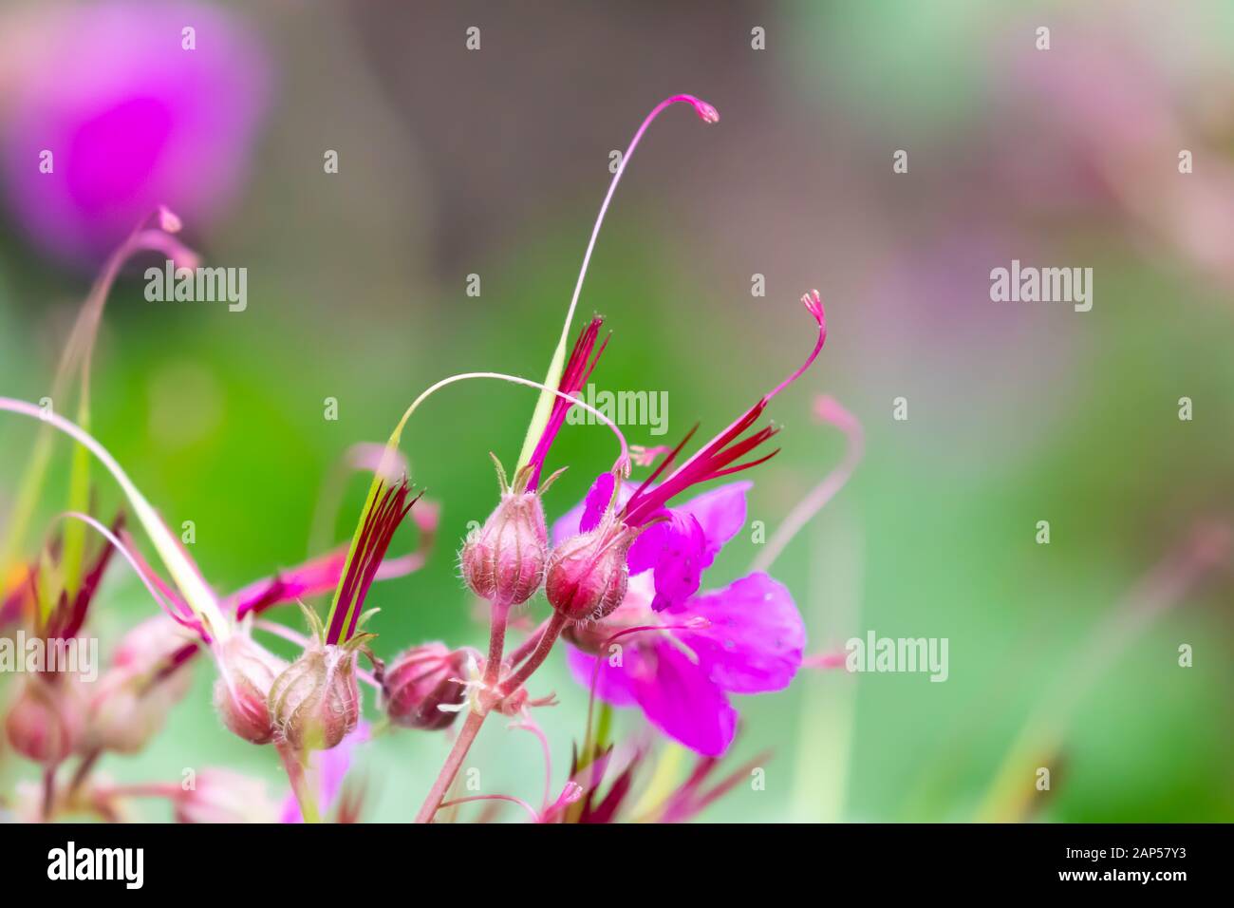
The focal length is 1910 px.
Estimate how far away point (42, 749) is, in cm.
15.2
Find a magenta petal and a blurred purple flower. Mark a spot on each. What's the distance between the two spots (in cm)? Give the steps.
Magenta petal: at (747, 635), depth ≈ 15.2 cm
Blurred purple flower: at (328, 775), depth ≈ 16.9 cm
Gap in the image plane ≈ 3.9 cm
Depth gap = 16.9 − 15.2 = 1.7 cm
Total distance = √(gap in the image plane² + depth gap²) = √(3.9² + 1.7²) = 4.3 cm
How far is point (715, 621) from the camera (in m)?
0.152
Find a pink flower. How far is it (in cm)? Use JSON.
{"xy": [679, 525], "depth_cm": 14.5}
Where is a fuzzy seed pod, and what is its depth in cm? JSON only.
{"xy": [247, 687], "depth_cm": 13.9}
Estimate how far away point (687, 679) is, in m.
0.155
